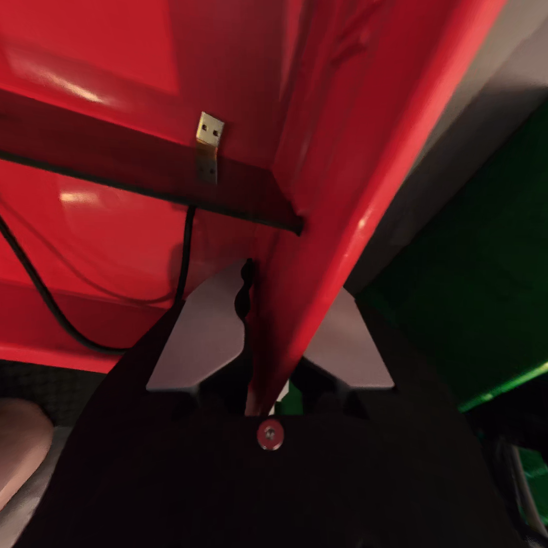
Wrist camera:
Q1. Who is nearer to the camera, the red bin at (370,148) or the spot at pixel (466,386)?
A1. The red bin at (370,148)

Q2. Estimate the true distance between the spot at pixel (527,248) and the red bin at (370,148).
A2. 95 mm

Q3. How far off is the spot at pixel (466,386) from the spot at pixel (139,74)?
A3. 191 mm

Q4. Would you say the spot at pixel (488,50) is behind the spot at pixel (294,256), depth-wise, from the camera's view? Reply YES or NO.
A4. YES

